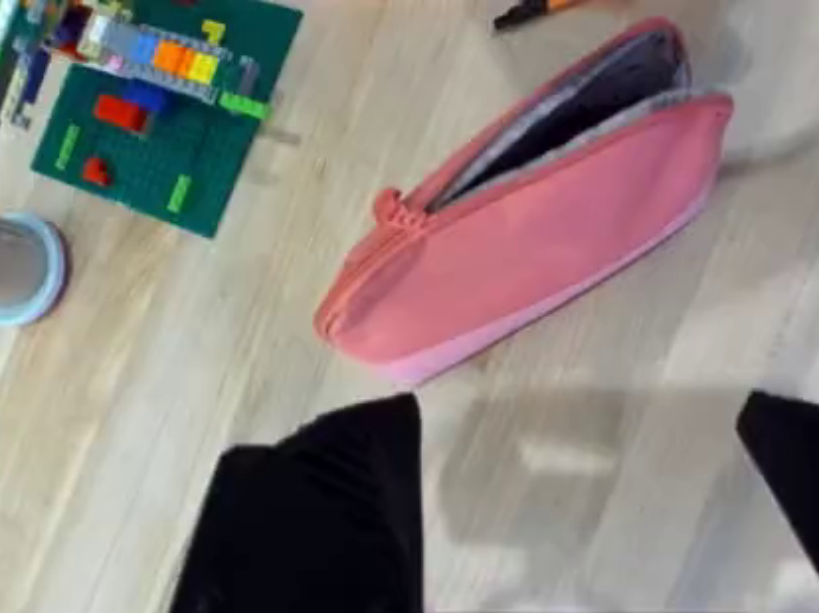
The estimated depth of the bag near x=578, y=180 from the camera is 33 cm.
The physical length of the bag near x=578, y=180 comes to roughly 22 cm.
